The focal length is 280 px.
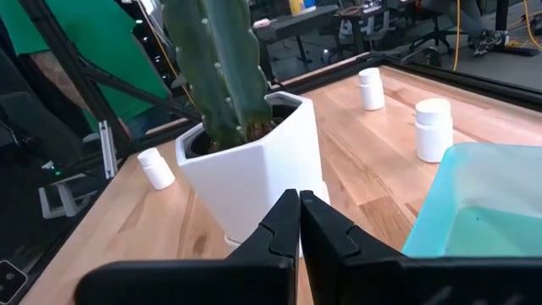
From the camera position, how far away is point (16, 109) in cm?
74.4

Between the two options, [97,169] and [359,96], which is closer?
[359,96]

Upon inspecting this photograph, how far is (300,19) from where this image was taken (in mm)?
1157

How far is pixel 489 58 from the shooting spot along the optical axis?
2.612m

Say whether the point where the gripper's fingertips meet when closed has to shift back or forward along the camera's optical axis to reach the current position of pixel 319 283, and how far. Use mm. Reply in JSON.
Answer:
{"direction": "back", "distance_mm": 34}

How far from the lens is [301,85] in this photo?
75.9 cm

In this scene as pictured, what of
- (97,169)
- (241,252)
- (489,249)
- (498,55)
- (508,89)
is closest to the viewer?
(241,252)

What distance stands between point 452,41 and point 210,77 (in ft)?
12.477

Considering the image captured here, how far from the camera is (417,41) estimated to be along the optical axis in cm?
335.3

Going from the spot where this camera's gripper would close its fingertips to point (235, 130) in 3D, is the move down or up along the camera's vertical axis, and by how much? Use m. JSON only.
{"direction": "up", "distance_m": 0.039}

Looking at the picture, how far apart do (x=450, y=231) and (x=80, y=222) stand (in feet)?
1.909

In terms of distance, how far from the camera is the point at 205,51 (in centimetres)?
20.7

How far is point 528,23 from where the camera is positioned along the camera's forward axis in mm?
2744

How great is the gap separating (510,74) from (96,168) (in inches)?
114.75

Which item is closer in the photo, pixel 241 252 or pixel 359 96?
pixel 241 252

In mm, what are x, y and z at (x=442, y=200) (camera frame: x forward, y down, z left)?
(229, 40, -140)

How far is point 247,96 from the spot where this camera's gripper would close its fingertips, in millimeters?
153

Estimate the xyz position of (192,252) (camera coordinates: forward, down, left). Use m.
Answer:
(0.335, 0.121, 0.102)

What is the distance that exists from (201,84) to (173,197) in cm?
29.8

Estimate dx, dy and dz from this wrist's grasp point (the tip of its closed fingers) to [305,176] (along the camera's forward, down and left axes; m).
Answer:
(0.143, 0.003, -0.016)

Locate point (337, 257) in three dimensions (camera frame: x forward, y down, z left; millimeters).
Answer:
(60, 23, -13)

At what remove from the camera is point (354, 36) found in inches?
101.33

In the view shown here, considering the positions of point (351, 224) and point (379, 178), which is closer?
point (351, 224)

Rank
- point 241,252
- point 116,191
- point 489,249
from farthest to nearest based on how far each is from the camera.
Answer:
point 116,191
point 489,249
point 241,252

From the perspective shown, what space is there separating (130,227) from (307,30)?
1051mm

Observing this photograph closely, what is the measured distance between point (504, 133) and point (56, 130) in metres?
1.052

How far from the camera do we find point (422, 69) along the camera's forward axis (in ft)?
1.921
